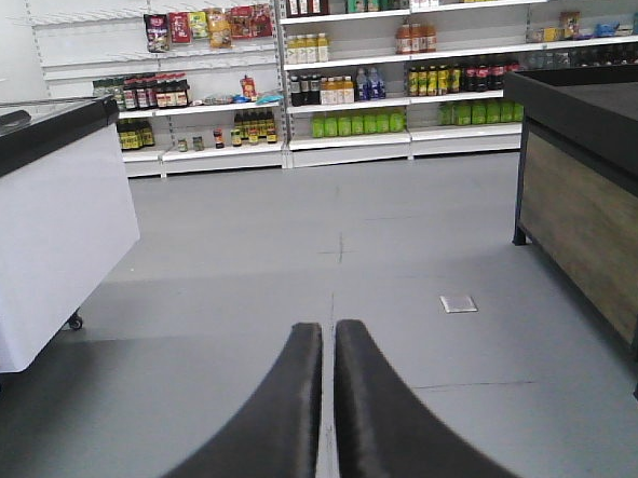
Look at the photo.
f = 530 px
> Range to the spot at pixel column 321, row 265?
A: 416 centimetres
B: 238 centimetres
B
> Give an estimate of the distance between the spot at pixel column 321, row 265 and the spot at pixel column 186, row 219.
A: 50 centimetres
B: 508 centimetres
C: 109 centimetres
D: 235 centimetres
C
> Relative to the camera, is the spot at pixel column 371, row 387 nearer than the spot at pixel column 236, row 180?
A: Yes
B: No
A
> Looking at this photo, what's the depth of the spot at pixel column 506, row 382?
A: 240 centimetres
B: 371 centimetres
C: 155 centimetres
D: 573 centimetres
C
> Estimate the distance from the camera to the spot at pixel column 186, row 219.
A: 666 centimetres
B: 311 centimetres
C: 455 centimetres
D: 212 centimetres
B
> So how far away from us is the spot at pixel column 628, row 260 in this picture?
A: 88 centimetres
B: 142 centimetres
B
